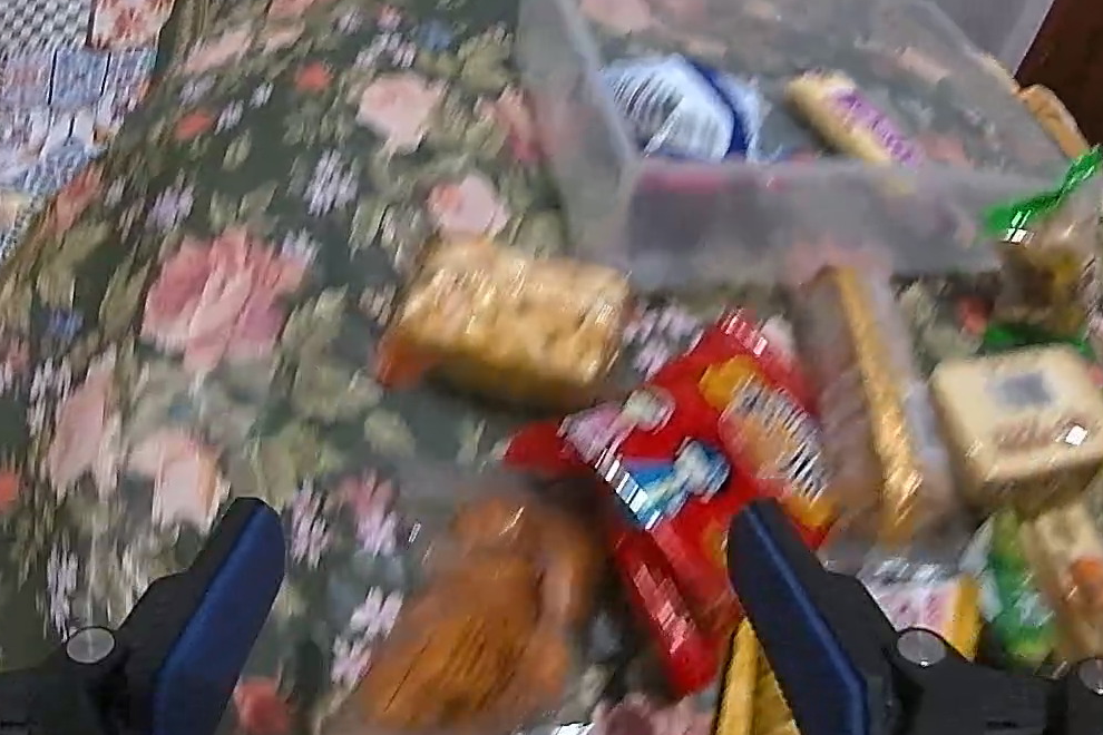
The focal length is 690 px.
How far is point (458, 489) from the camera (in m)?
0.219
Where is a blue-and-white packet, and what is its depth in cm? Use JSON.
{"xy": [673, 100], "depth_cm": 25.8}
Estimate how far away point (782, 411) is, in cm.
21.6
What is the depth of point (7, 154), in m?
0.587
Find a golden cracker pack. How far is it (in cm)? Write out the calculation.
Pixel: (507, 325)
Edge pixels: (402, 303), (621, 357)
Apparent size = √((621 - 402)² + (357 - 303)²) = 226 px
Real size ≈ 7.4 cm
Depth = focal length · real size / apparent size = 690 · 7.4 / 226 = 22.6 cm
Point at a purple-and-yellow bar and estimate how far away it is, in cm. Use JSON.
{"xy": [858, 119], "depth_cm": 31.5}
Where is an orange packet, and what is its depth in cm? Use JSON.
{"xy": [497, 608], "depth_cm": 15.2}
